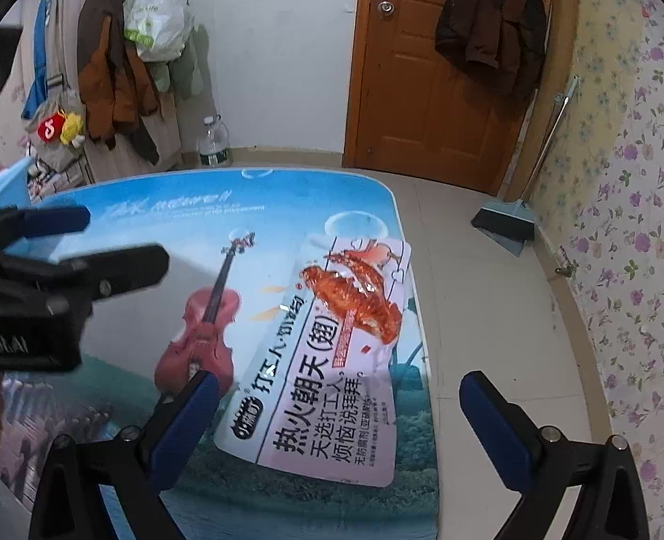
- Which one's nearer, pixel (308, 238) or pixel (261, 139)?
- The closer one is pixel (308, 238).
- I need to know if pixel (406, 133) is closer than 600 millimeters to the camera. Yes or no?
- no
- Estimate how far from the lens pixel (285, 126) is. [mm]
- 1406 millimeters or so.
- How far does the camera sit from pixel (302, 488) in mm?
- It's 94 millimeters away.
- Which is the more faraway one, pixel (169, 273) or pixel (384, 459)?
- Pixel (169, 273) sits farther back.
